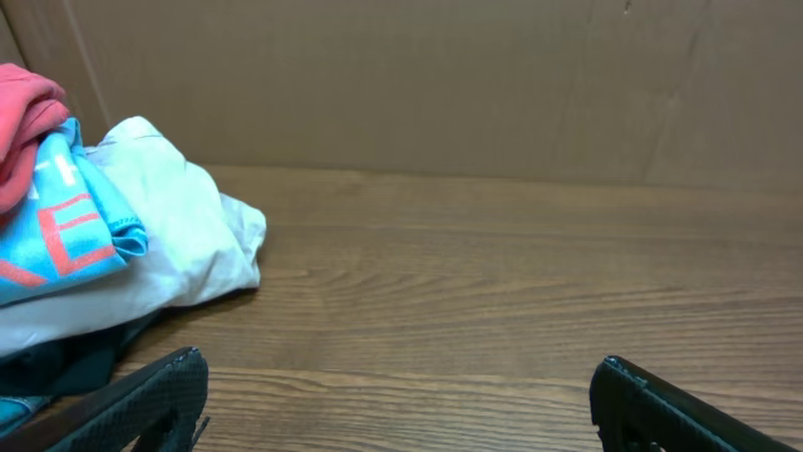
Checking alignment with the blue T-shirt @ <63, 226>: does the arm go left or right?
Left
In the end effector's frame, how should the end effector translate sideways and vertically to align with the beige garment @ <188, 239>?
Left 16.7 centimeters, down 7.6 centimeters
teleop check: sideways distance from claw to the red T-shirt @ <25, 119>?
Left 25.8 centimeters
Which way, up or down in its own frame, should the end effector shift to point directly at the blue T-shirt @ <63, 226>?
Down
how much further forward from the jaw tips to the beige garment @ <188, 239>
20.9 centimeters
